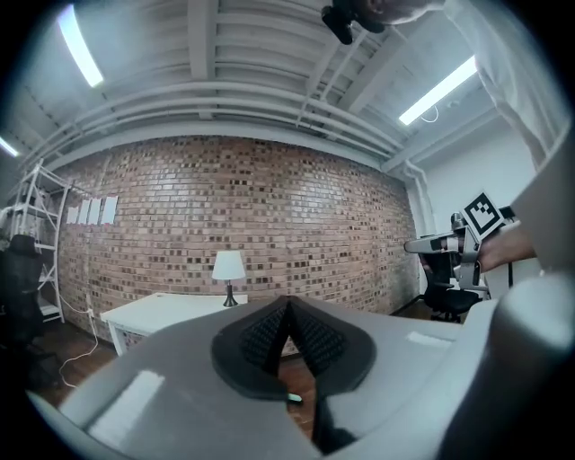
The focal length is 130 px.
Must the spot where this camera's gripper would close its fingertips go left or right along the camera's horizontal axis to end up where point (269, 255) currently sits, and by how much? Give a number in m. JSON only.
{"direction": "left", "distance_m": 0.163}

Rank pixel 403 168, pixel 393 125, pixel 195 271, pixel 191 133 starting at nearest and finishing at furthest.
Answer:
1. pixel 195 271
2. pixel 191 133
3. pixel 393 125
4. pixel 403 168

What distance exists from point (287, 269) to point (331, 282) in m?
0.52

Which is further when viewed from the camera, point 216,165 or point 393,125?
point 393,125

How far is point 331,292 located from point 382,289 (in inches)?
34.46

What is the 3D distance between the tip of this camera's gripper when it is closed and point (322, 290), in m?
1.34

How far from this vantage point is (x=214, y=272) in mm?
769

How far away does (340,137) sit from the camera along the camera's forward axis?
4.902 feet

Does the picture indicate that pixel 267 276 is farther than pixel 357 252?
No

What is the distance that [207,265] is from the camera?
1.02m

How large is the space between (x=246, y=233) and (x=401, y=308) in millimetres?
2548

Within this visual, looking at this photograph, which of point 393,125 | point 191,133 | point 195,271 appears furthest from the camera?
point 393,125

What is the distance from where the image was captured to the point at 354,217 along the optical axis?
1.57 m

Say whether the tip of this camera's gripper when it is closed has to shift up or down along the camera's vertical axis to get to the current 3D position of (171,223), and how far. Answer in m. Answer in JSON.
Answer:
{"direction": "up", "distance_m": 0.109}

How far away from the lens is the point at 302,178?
1443 mm

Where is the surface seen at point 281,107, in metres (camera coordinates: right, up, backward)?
(-0.048, 1.258, -1.109)

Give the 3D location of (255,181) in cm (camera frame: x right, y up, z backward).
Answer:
(-30.4, 47.2, -127.8)

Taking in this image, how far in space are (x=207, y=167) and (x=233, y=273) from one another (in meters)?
1.06

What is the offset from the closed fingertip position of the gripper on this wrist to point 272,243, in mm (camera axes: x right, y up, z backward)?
(-133, -69, -1108)

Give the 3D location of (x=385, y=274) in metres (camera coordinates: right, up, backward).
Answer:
(1.383, -0.626, -1.583)

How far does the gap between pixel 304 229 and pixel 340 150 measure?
4.467ft

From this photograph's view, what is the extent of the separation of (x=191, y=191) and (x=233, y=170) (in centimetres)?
44.8

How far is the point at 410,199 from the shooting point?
7.102 ft

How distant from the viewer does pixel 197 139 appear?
1.17 m

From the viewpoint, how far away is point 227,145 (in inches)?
49.66

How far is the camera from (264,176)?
1317mm
